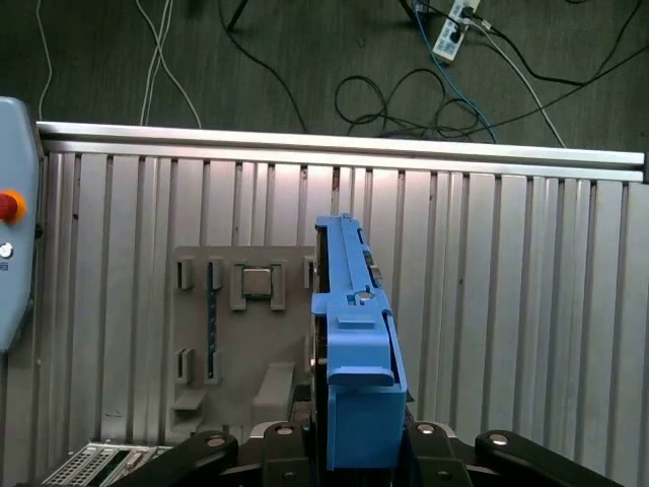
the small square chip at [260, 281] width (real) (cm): 3.4
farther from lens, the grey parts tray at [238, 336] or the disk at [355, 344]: grey parts tray
